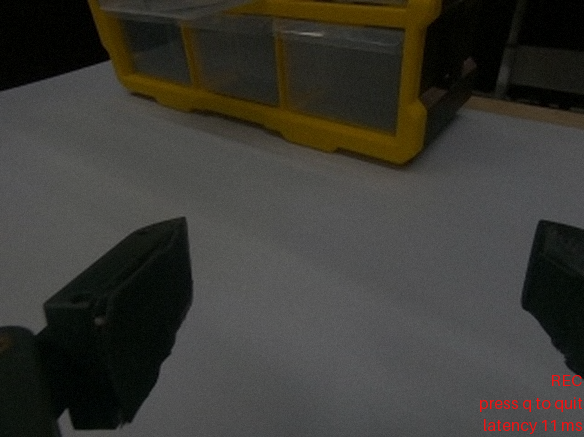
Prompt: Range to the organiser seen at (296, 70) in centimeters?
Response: I'd estimate 34.6 centimeters.

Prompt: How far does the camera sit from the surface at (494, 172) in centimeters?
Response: 31.5 centimeters, roughly.

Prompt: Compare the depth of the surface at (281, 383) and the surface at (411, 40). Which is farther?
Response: I'd go with the surface at (411, 40).

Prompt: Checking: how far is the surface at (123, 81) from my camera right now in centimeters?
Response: That's 50.4 centimeters.

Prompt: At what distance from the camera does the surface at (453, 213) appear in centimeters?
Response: Estimated at 27.4 centimeters.

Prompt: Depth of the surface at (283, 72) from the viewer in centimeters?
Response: Looks like 35.4 centimeters.

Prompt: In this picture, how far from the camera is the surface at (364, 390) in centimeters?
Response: Roughly 17.7 centimeters.

